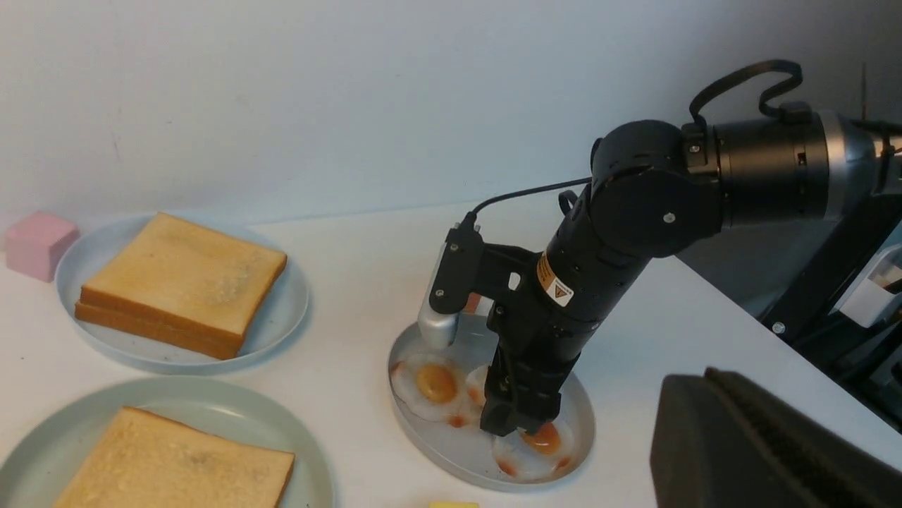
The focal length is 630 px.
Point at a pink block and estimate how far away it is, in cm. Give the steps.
Location: (42, 235)
Endpoints: (28, 274), (49, 215)
Size in the image = sqrt((49 - 28)^2 + (274 - 215)^2) = 63 px
Actual size: about 4.9 cm
Depth = focal length * actual size / size in the image = 630 * 4.9 / 63 = 49.0 cm
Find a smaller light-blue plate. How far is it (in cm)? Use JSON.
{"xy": [149, 355], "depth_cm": 46.6}
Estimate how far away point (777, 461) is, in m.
0.090
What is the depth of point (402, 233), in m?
0.732
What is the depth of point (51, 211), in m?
0.511
